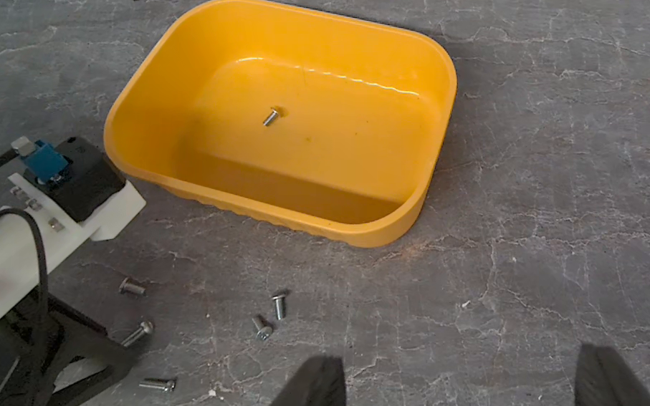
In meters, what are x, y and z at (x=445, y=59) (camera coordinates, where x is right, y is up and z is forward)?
(0.093, 0.105, 0.361)

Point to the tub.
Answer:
(266,206)

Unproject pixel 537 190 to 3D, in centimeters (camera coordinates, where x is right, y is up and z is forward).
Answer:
(17.1, 0.8, 36.8)

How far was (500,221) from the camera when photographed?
0.366 metres

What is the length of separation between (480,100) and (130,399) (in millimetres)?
327

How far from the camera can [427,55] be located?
381mm

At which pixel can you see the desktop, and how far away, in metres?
[600,149], 0.366 metres

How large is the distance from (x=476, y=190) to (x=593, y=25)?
0.689 ft

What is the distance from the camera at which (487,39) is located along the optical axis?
43.7 cm

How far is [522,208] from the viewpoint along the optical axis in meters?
0.365

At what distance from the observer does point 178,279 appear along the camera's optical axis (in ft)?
1.367

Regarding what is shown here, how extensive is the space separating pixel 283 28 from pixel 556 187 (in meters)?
0.277

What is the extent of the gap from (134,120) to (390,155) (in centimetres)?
19.9

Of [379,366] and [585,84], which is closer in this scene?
[379,366]

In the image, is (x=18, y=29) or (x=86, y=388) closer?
(x=86, y=388)

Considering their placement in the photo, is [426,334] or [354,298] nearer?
[426,334]

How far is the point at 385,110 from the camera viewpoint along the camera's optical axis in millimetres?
429

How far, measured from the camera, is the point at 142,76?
1.400 ft

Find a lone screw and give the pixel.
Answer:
(271, 117)

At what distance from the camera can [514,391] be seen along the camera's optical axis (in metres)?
0.321
